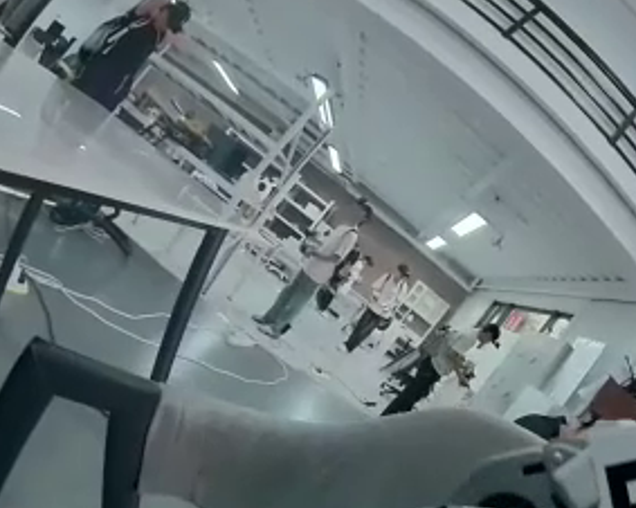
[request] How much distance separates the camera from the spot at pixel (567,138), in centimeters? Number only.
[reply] 210.5
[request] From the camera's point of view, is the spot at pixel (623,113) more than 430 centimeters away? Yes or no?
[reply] No
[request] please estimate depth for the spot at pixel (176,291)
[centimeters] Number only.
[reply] 226.7
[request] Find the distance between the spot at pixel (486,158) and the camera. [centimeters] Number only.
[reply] 327.3
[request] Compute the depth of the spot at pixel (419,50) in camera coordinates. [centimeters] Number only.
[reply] 240.3
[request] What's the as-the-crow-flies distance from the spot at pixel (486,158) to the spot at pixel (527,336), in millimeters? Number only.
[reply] 1983
